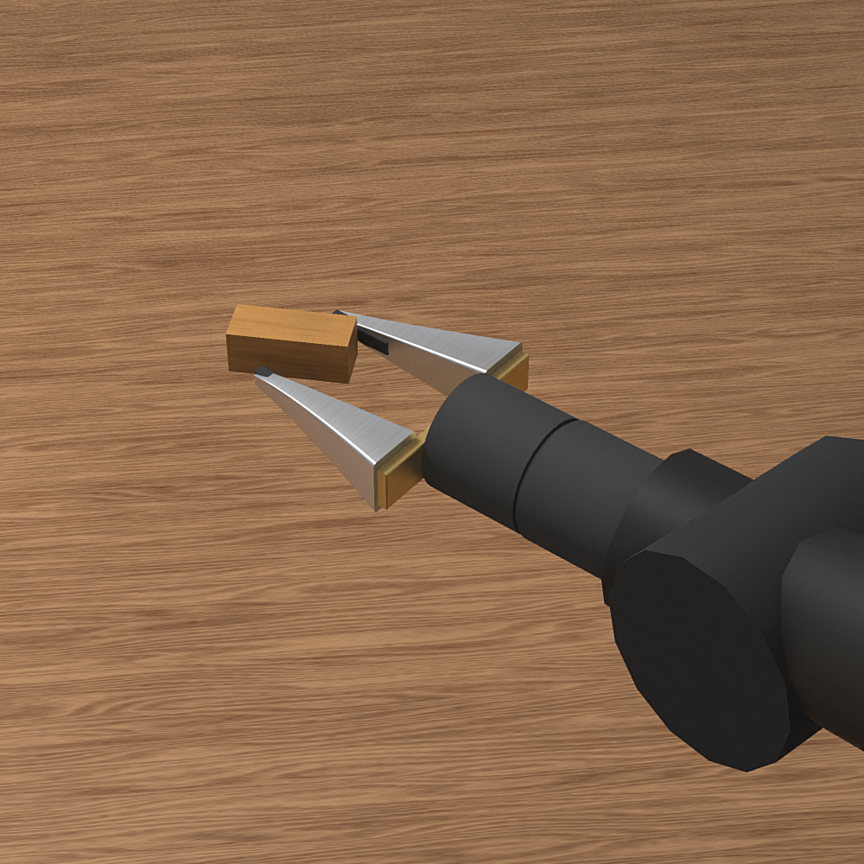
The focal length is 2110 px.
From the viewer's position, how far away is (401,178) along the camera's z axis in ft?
9.539

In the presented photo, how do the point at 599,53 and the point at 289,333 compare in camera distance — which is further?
the point at 599,53

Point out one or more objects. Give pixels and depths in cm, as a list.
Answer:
- block (292,343): 103.0 cm

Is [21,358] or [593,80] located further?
[593,80]

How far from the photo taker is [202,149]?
2.984 meters

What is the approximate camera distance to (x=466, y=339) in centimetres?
103.0

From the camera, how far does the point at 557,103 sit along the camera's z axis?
3059 millimetres

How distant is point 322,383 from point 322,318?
4.933 ft

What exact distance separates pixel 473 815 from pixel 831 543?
3.915ft

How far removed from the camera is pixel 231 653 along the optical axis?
2.184m

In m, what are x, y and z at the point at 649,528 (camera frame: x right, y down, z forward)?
(0.093, 0.041, 0.906)

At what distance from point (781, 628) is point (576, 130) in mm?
2211

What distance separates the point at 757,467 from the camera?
239.7cm

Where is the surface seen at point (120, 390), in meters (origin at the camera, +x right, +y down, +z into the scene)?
(-0.376, -0.051, 2.544)

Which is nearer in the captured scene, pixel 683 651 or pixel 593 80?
pixel 683 651

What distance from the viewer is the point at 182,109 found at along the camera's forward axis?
3074 millimetres

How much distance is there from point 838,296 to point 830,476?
1801mm

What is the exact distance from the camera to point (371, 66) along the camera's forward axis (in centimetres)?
315.8
